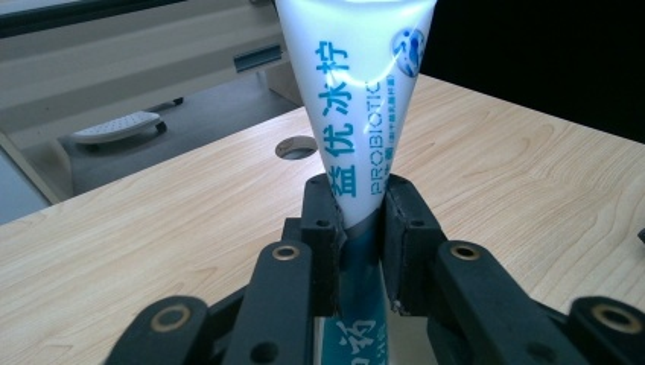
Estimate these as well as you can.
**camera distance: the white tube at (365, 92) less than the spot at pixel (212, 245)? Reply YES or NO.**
YES

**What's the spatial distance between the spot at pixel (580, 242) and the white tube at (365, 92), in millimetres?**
242 millimetres

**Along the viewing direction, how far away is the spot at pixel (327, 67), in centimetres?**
7.4 centimetres

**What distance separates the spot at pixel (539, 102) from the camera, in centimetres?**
108.6 centimetres

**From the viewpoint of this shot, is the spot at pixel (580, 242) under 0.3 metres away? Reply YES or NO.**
YES

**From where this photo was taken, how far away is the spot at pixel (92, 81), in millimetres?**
1089 millimetres

